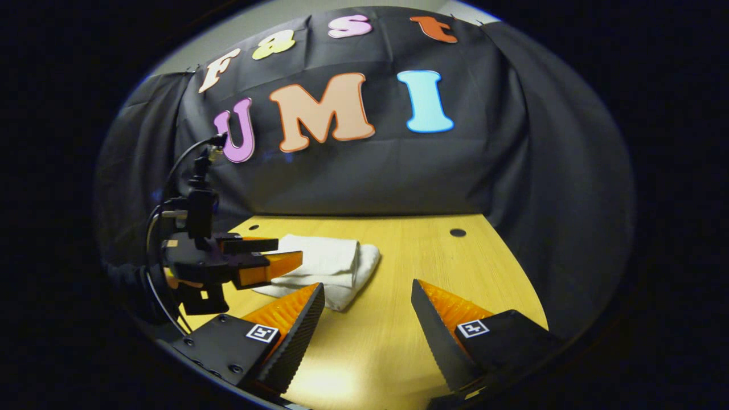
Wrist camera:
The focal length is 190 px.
**Question:** what depth is pixel (315, 78) at
[cm] No need to be exact. Reply in plain English.
**Answer:** Depth: 48 cm.

**Question:** Distance of pixel (398, 198) from the lens (cm)? No need to be exact. Reply in plain English.
**Answer:** I'd say 68 cm.

**Question:** For this image, determine the depth of pixel (304, 315). [cm] No need to be exact. Reply in plain English.
**Answer:** Pixel (304, 315) sits about 9 cm away.

